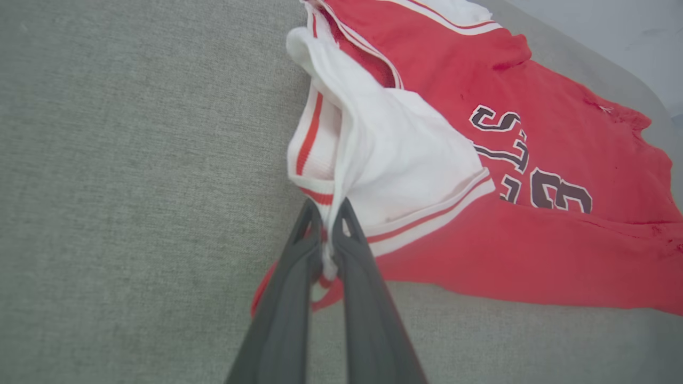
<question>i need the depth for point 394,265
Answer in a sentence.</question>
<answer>In this image, the depth of point 394,265 is roughly 6.3 in.</answer>
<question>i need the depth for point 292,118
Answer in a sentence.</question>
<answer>In this image, the depth of point 292,118 is roughly 6.9 in.</answer>
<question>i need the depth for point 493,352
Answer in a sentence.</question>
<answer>In this image, the depth of point 493,352 is roughly 7.2 in.</answer>
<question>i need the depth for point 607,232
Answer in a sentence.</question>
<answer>In this image, the depth of point 607,232 is roughly 9.0 in.</answer>
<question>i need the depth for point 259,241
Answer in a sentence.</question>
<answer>In this image, the depth of point 259,241 is roughly 5.8 in.</answer>
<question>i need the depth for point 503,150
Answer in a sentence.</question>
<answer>In this image, the depth of point 503,150 is roughly 8.5 in.</answer>
